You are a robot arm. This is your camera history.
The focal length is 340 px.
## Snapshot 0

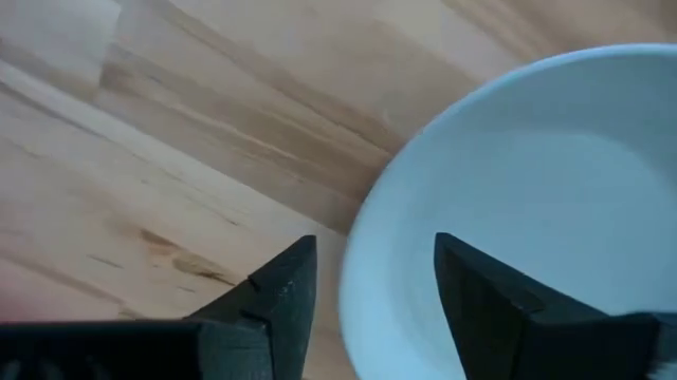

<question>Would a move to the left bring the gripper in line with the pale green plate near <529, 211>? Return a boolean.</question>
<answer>False</answer>
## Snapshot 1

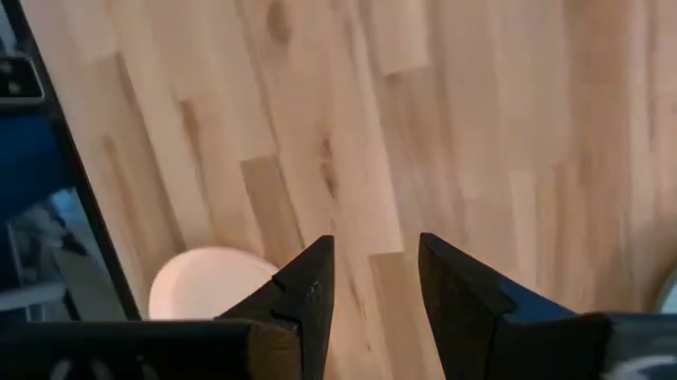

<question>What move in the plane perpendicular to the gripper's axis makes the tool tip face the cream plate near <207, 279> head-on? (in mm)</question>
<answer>Left 153 mm, then down 155 mm.</answer>
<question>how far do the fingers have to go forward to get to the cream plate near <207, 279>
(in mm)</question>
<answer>201 mm.</answer>
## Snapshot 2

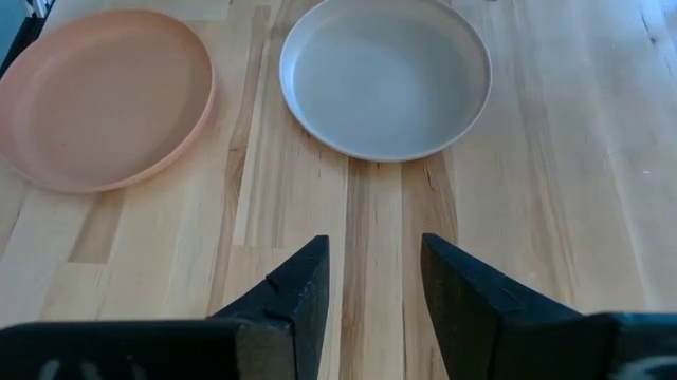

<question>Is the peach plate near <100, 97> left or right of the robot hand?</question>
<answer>Left.</answer>
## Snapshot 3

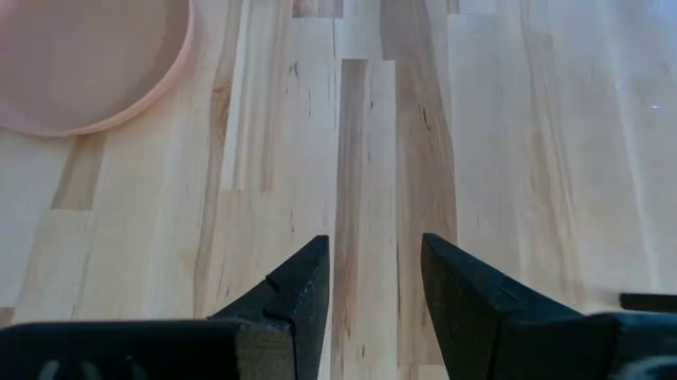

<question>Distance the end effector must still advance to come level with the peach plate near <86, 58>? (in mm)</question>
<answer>209 mm.</answer>
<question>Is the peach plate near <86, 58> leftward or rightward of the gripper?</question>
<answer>Left.</answer>
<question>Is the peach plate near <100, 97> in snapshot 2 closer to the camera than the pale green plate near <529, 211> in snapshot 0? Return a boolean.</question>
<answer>False</answer>
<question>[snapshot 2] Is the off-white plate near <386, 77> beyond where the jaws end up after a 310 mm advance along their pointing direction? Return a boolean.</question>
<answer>False</answer>
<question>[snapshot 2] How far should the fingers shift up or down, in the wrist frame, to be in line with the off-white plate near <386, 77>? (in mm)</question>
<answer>Up 42 mm.</answer>
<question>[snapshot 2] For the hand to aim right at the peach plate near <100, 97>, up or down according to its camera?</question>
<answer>Up.</answer>
